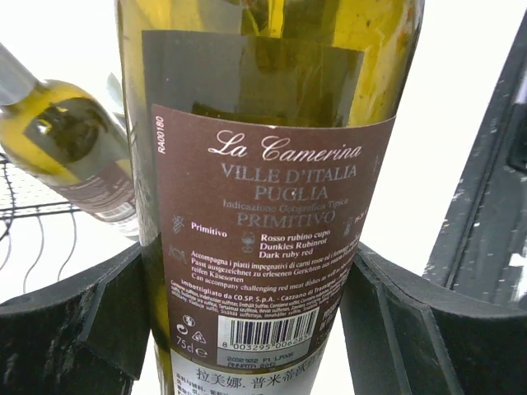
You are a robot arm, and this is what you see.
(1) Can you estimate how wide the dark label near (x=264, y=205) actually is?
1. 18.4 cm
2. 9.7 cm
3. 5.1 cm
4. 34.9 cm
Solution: 3
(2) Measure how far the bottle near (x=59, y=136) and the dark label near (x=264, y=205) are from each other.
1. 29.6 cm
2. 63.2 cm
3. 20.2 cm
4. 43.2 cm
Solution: 3
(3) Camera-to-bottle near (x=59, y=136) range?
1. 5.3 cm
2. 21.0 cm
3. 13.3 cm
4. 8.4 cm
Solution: 2
